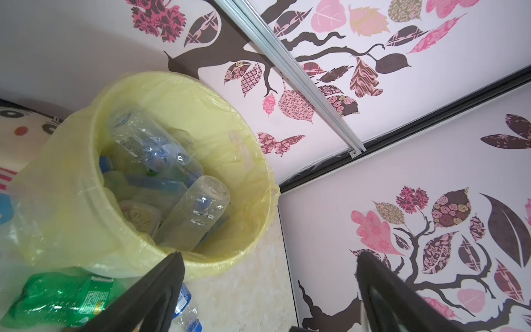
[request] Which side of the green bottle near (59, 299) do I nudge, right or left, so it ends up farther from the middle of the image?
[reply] right
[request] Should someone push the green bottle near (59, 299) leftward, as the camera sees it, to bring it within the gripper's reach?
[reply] no
